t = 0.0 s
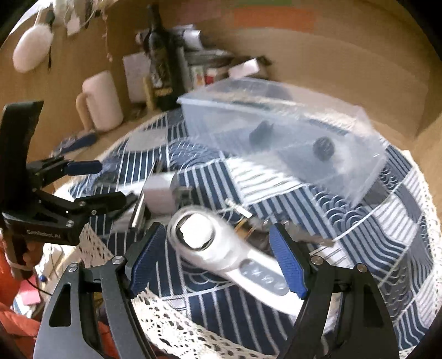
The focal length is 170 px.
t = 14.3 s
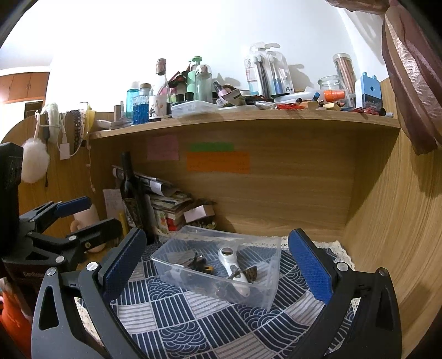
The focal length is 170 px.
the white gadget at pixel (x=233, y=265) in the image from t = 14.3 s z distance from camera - 35.1 centimetres
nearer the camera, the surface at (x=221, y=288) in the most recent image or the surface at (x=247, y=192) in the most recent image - The surface at (x=221, y=288) in the most recent image
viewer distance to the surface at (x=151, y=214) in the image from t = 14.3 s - 48.7 centimetres
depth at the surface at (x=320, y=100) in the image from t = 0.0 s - 23.5 centimetres
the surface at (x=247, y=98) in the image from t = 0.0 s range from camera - 32.2 centimetres
